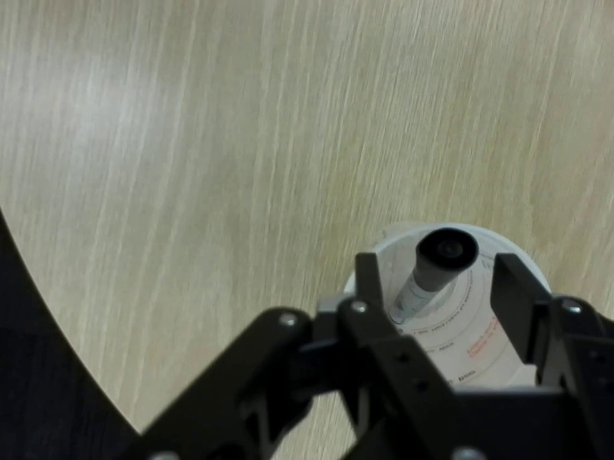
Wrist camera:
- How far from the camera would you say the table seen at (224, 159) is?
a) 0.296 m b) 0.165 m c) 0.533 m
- a
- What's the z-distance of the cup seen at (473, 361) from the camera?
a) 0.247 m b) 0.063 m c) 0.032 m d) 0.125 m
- a
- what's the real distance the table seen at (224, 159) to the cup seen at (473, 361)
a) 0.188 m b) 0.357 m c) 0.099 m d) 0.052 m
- a
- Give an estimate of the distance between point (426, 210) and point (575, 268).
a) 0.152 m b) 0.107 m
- b
